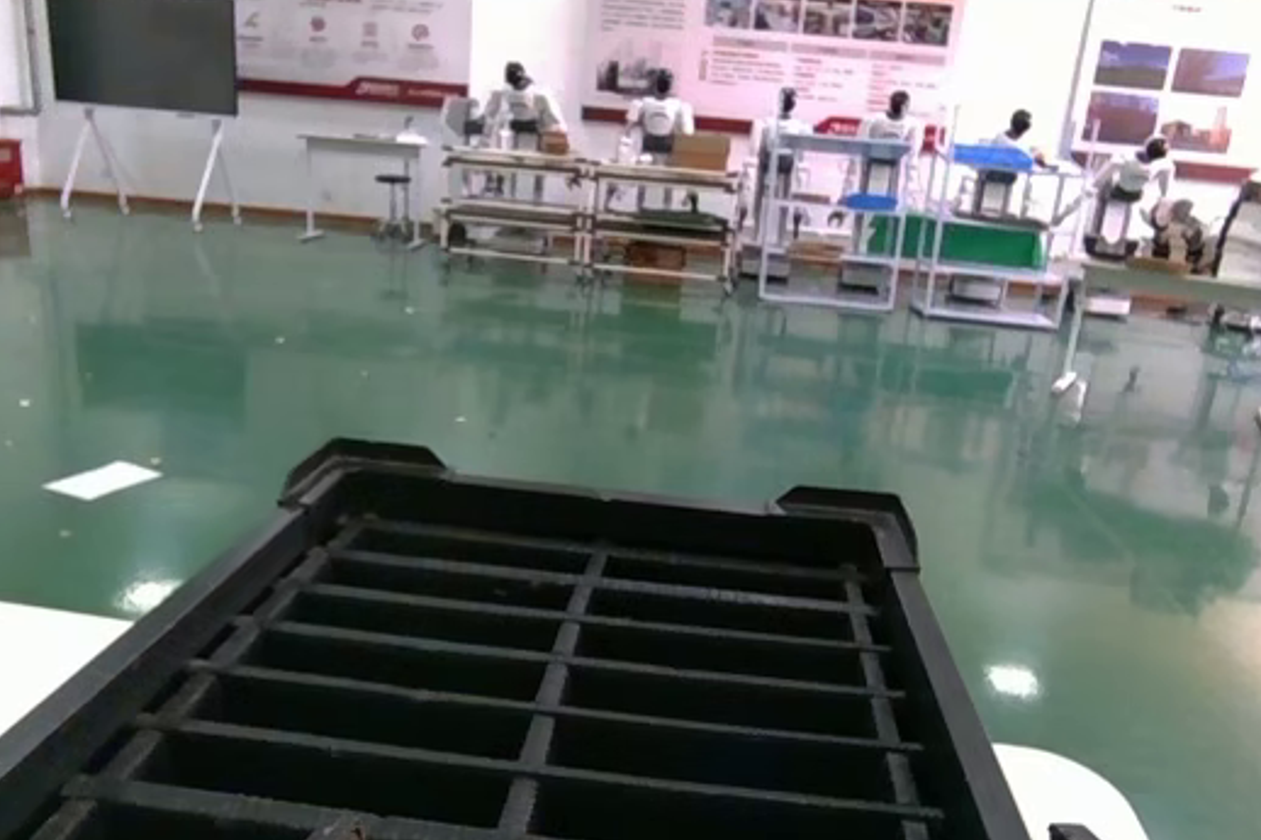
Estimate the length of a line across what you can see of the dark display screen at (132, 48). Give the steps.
Physical size ~ 137.3 cm
Endpoints: (50, 42), (234, 57)
Size in the image = sqrt((234 - 50)**2 + (57 - 42)**2) = 185 px
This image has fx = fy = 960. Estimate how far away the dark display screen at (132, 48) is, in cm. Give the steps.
Depth = focal length * physical size / size in the image = 960 * 137.3 / 185 = 712.5 cm
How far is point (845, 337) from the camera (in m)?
5.888
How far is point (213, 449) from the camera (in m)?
3.041
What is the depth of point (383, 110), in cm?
735.1
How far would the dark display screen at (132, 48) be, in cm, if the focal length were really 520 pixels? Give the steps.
Depth = focal length * physical size / size in the image = 520 * 137.3 / 185 = 385.9 cm
